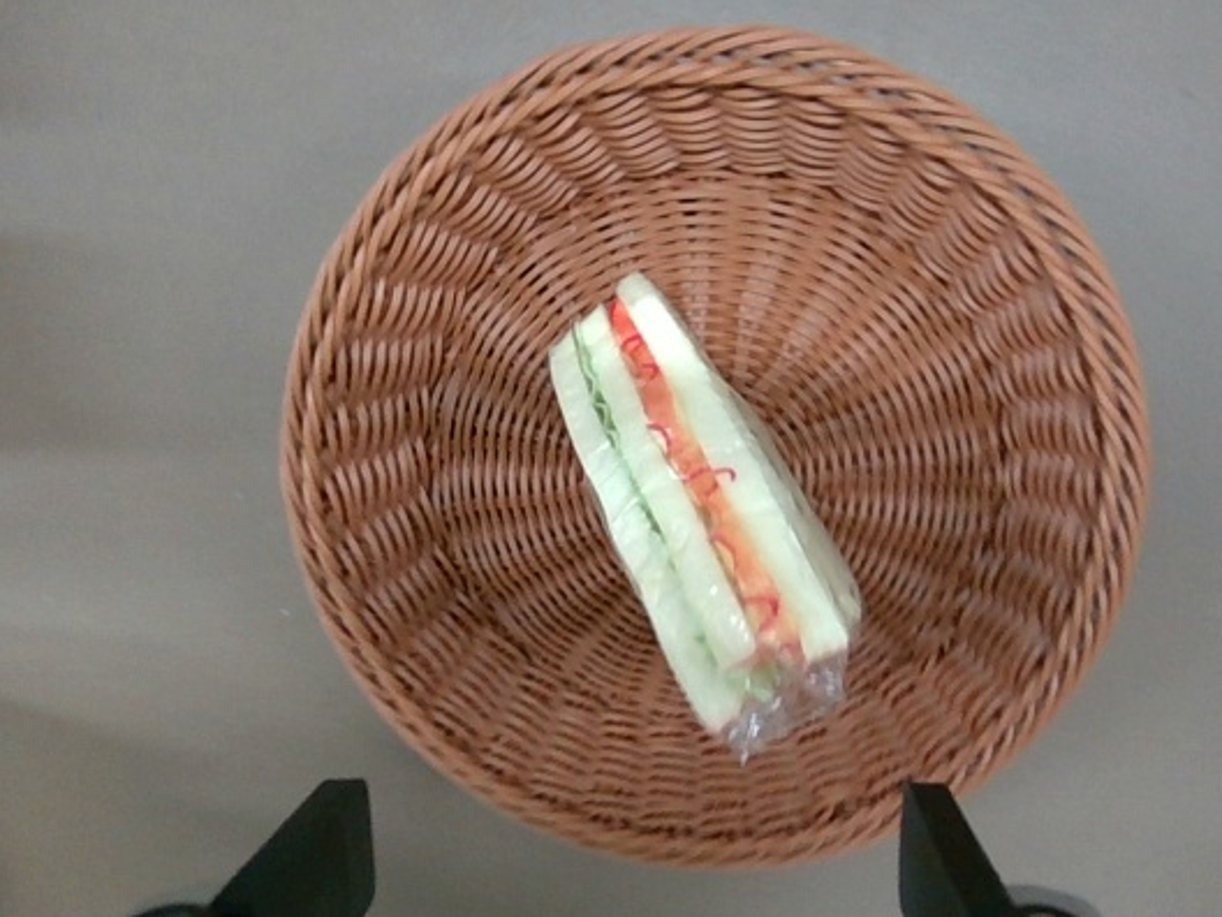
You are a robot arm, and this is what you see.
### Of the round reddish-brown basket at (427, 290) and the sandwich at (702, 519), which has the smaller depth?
The sandwich.

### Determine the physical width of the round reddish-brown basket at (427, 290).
288 millimeters.

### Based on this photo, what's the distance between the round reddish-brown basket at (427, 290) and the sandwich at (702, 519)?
138 millimeters.

